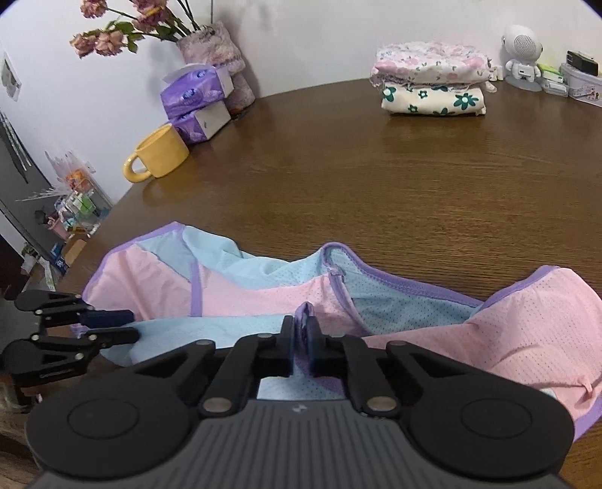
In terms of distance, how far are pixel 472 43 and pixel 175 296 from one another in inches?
26.73

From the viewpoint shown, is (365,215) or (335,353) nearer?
(335,353)

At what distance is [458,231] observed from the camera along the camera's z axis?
0.678 ft

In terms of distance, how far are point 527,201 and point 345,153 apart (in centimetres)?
22.2

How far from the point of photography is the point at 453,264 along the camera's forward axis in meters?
0.190

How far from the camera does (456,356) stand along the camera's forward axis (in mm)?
128

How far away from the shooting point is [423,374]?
67 millimetres

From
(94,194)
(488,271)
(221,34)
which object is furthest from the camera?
(94,194)

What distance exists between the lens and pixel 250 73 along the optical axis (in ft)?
2.029

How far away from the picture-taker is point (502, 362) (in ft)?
0.382

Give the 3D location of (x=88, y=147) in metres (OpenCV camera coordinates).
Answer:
(-1.177, -0.586, 1.140)

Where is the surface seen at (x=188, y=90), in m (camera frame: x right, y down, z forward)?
(-0.227, -0.328, 0.462)

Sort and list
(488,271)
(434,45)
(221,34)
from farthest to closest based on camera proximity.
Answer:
(221,34), (434,45), (488,271)

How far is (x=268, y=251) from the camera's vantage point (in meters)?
0.262

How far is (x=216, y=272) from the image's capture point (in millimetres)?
257

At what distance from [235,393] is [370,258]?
177 mm

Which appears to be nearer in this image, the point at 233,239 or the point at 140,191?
the point at 233,239

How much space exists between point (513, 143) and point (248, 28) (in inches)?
24.55

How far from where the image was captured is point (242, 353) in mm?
83

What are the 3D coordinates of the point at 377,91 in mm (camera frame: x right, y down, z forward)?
(142, -300, 444)

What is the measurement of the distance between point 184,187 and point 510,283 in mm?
453

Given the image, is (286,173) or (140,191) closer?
(286,173)

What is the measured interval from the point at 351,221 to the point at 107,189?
177.3 cm
